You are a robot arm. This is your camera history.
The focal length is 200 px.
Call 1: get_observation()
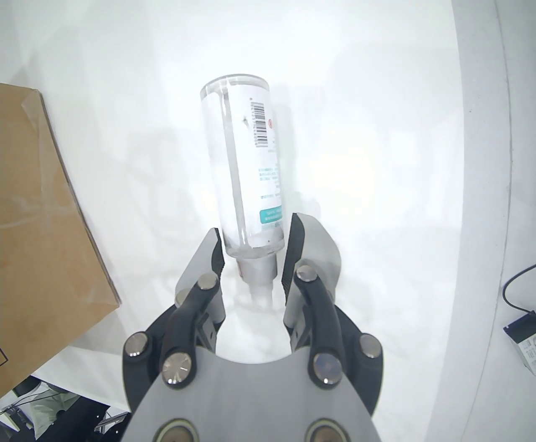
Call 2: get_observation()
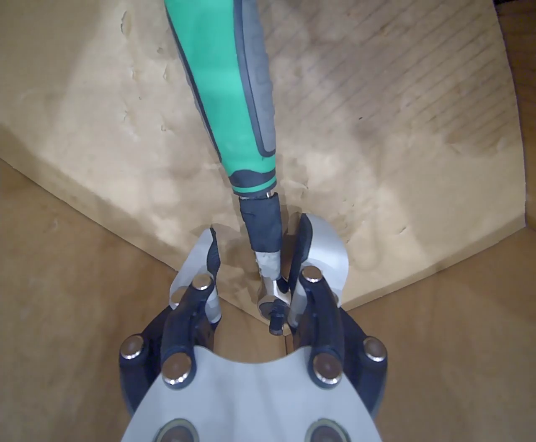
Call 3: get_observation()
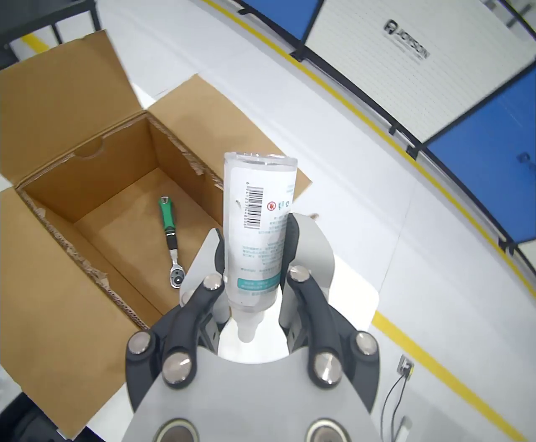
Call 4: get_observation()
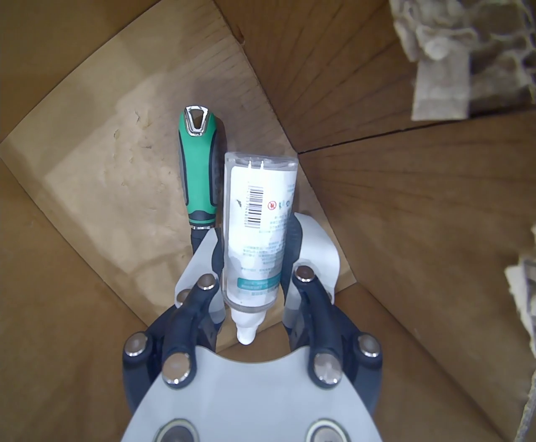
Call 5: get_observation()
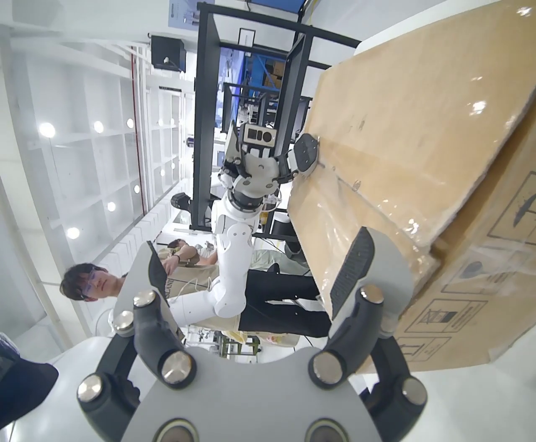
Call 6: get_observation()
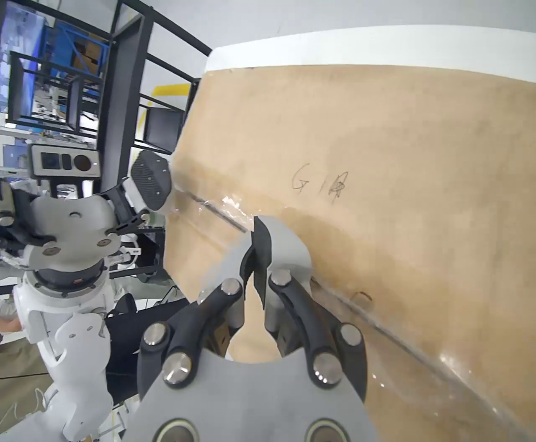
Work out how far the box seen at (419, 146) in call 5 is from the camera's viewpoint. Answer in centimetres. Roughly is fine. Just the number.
12
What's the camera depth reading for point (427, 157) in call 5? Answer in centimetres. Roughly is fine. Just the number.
11
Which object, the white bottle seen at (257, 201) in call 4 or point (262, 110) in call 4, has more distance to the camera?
point (262, 110) in call 4
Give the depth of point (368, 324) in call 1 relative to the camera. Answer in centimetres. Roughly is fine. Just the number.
15
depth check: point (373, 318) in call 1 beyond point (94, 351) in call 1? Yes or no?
no
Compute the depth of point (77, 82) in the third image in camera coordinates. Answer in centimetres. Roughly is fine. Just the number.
26
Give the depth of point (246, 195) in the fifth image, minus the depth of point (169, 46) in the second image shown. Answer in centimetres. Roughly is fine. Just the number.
26
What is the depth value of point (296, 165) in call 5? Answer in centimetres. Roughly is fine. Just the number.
30
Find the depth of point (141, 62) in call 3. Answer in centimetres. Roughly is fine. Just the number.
134
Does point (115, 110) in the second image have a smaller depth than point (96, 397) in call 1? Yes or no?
yes
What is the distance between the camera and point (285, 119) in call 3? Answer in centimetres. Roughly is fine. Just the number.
157
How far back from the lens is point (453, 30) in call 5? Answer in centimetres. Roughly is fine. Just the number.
10
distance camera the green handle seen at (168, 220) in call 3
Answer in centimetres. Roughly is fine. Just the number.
43
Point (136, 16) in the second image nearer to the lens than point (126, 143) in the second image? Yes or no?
yes
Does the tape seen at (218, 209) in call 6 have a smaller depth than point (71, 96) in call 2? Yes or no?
no
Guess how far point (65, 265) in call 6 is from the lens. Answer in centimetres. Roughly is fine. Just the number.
17
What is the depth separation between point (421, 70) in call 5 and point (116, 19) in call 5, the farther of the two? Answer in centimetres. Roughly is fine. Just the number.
239
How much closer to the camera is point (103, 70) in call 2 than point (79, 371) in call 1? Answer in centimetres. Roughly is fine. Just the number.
22
